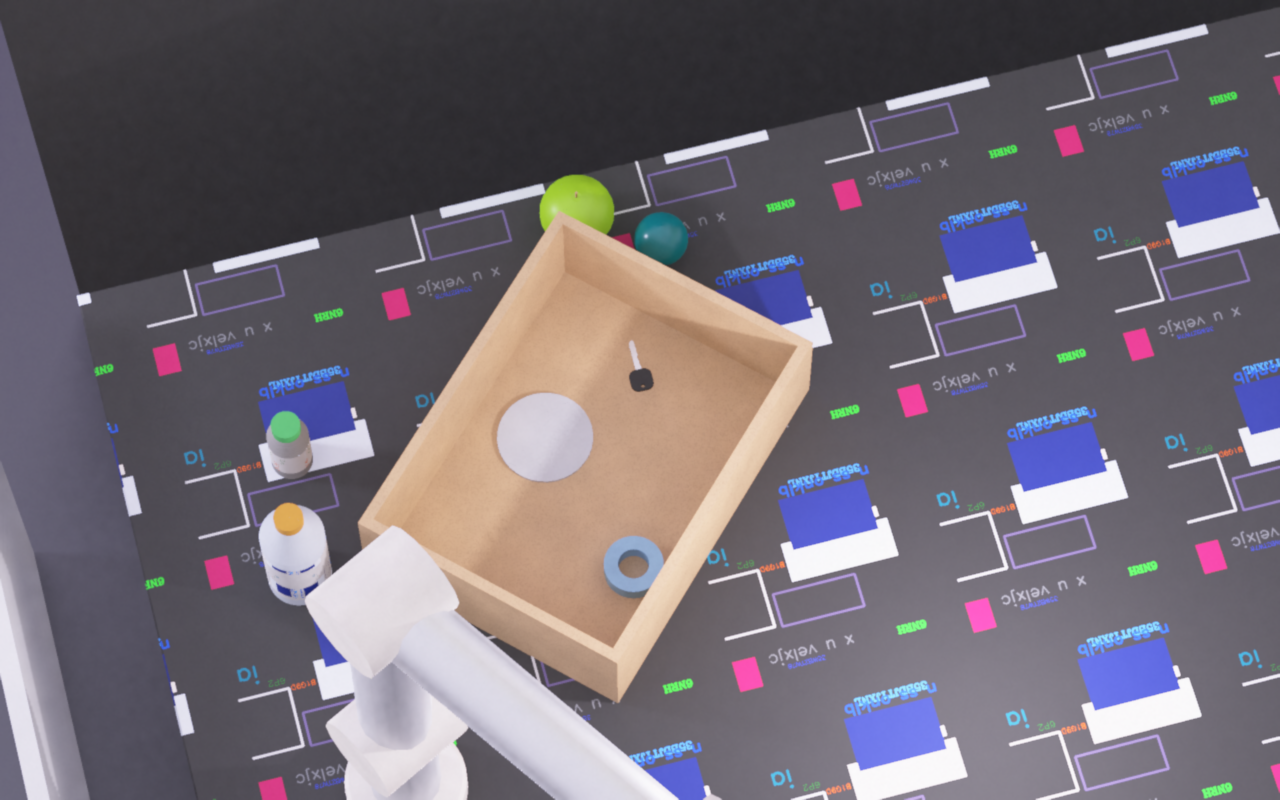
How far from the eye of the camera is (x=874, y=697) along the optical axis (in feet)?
14.439

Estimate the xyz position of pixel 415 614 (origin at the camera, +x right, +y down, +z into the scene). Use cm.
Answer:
(-19.8, 18.9, 381.7)

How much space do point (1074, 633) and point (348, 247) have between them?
0.870 m

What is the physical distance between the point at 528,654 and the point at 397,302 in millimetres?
419

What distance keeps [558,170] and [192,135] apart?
531 mm

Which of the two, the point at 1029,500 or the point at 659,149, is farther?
the point at 659,149

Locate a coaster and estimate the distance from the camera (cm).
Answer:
(545, 437), 450.7 cm

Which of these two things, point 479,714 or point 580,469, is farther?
point 580,469

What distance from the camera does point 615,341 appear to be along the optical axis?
14.943ft

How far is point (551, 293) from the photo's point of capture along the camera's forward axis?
4577 millimetres

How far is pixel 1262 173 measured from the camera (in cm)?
463.4

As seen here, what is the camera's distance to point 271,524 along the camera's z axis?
433.2 cm

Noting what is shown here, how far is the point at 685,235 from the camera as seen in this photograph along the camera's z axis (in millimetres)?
4561

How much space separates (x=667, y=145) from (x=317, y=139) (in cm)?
48.5

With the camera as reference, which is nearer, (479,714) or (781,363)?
(479,714)

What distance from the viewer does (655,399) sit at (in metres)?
4.528

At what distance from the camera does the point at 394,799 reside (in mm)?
4281

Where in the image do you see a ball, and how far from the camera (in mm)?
[661,237], 4545 mm

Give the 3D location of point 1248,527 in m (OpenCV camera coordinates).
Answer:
(0.627, 0.131, 4.473)
